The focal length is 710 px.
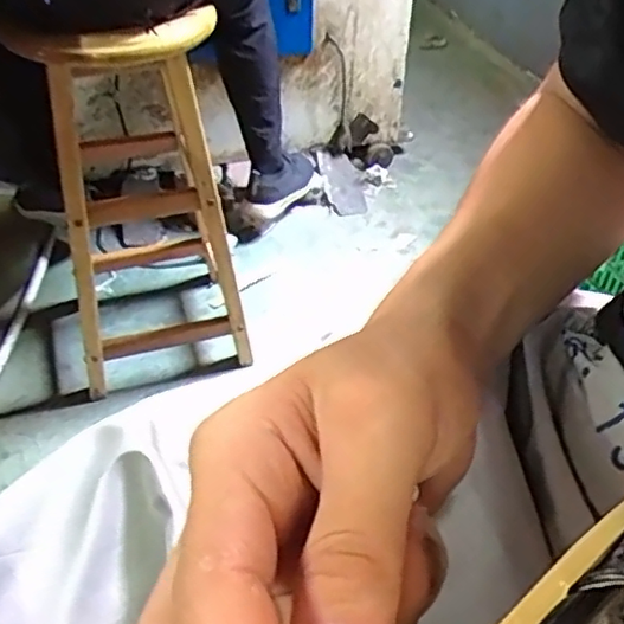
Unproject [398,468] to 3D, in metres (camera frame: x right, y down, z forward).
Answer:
(0.020, 0.036, 0.163)

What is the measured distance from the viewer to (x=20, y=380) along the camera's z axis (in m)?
1.264

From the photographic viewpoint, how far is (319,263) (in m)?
1.585

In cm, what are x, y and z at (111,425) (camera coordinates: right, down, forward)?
(-8.8, 5.0, 31.4)

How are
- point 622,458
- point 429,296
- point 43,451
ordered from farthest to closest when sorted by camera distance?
1. point 43,451
2. point 622,458
3. point 429,296

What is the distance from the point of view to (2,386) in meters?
1.251

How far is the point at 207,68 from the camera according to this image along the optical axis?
1577mm

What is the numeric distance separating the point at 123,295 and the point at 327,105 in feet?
2.216

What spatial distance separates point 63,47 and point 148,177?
802 mm

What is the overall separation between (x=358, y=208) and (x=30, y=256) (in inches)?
29.96

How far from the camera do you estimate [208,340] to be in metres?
1.322

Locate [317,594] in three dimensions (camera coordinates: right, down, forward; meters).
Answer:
(0.001, 0.060, 0.151)

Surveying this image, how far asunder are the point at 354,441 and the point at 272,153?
142.9cm

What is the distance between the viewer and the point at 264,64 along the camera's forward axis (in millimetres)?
1427

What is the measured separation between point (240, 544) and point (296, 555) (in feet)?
0.073

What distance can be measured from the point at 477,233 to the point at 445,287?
2.02 inches

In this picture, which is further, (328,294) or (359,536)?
(328,294)

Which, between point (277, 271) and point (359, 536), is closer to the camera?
point (359, 536)

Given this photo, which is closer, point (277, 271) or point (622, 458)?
point (622, 458)

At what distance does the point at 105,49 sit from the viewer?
0.878m

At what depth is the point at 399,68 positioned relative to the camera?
1.732 m

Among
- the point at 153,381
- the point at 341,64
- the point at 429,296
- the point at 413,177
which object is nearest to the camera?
the point at 429,296

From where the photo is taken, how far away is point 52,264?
1519 mm
